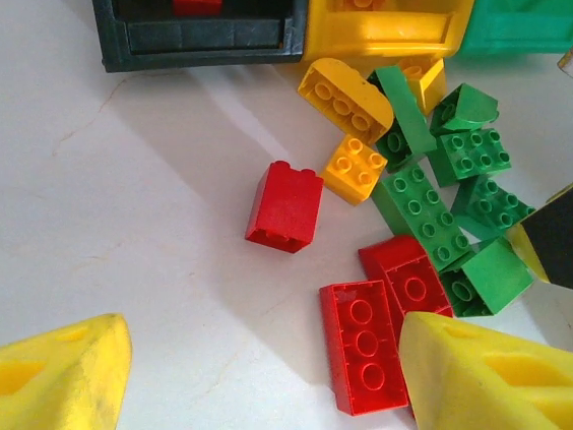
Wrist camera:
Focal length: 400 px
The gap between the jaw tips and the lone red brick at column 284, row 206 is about 123 millimetres.
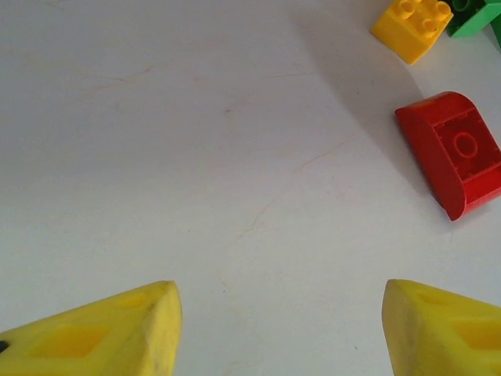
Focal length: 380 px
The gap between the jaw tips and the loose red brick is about 129 millimetres.
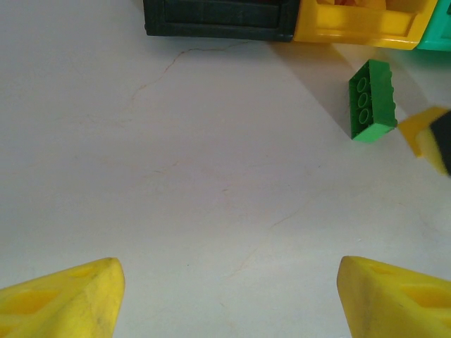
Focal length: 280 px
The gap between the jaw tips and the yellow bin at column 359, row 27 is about 239 millimetres.
